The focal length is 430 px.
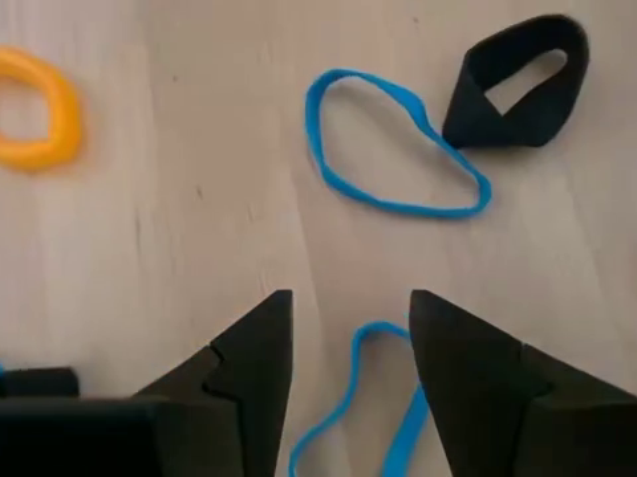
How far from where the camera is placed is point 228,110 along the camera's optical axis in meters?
0.159

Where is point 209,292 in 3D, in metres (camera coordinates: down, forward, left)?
(0.018, 0.146, 0.037)

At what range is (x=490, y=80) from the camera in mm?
152

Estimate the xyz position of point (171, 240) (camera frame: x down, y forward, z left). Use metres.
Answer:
(0.001, 0.151, 0.051)

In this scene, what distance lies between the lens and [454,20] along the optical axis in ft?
0.527

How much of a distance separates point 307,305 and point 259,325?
2.49 inches

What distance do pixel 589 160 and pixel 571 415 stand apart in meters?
0.124

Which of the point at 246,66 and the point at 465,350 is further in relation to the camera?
the point at 246,66

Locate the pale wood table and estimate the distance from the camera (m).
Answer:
(187, 199), 0.153 m

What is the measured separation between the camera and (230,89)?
6.31 inches

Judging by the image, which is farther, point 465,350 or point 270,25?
point 270,25

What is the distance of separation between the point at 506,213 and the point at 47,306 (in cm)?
16.1

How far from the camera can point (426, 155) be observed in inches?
5.96

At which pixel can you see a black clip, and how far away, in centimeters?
[518,81], 15.5 centimeters

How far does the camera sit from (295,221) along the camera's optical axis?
0.150 meters

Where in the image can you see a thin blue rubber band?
(392, 146)

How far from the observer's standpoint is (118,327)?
0.146 m

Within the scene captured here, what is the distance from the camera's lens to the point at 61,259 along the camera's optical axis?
0.496 feet

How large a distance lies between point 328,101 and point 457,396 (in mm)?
113

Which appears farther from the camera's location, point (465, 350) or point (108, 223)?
point (108, 223)
